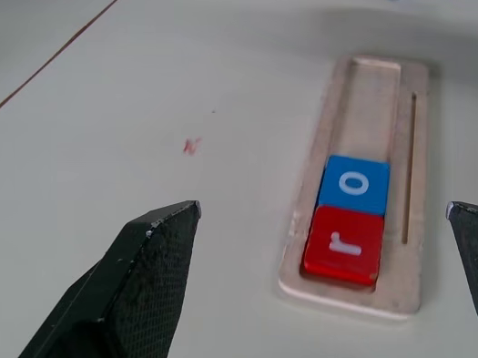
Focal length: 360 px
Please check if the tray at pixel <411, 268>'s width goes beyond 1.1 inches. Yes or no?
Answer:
yes
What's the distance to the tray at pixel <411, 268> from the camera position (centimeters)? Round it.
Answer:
15 centimeters
